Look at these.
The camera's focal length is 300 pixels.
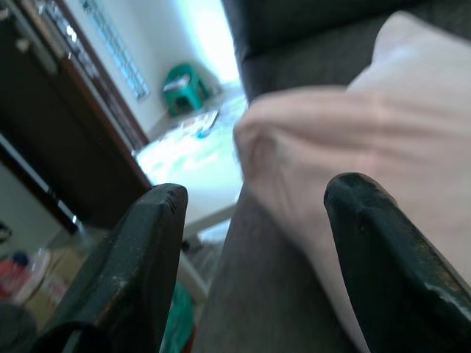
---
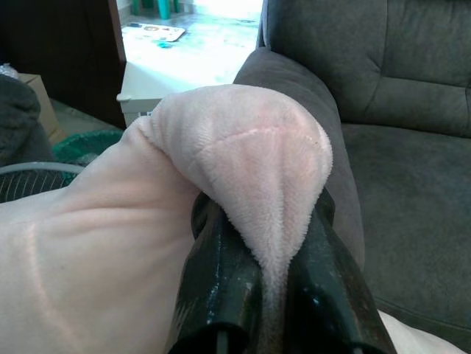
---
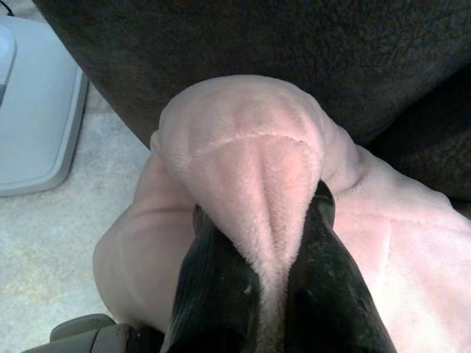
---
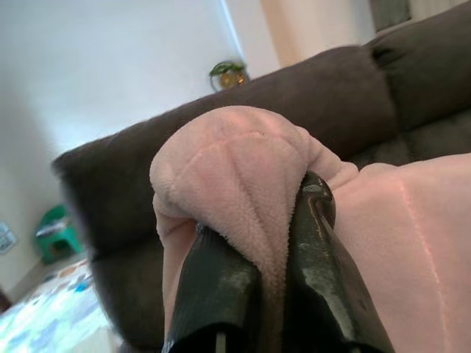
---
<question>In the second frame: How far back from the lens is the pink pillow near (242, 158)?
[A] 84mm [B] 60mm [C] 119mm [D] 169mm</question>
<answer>B</answer>
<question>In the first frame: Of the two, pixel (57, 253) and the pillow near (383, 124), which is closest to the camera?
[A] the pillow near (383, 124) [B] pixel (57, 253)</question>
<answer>A</answer>
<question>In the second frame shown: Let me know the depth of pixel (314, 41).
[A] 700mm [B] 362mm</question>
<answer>A</answer>
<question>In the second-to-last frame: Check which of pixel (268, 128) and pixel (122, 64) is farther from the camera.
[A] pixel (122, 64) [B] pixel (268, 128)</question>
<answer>A</answer>
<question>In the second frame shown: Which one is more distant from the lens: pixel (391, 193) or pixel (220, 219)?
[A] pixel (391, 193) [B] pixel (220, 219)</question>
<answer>A</answer>
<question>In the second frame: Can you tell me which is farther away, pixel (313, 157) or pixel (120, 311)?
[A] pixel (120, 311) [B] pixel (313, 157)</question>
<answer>A</answer>
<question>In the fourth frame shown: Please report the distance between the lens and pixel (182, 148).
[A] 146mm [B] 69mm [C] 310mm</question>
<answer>B</answer>
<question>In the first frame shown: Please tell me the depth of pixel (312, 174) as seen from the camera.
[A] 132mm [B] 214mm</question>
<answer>B</answer>
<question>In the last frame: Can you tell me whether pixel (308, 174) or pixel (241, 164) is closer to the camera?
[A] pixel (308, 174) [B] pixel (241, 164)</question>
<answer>B</answer>
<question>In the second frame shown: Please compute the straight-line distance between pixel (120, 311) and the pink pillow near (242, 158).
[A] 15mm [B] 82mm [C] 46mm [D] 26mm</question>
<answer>B</answer>
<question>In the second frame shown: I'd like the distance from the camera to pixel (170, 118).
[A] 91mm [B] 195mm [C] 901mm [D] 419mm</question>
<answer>A</answer>
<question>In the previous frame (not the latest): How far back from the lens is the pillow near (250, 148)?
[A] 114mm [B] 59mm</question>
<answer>B</answer>
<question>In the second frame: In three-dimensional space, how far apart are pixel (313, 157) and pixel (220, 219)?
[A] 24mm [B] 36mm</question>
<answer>A</answer>
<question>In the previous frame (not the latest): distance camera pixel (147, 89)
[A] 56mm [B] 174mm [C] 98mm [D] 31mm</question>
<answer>B</answer>
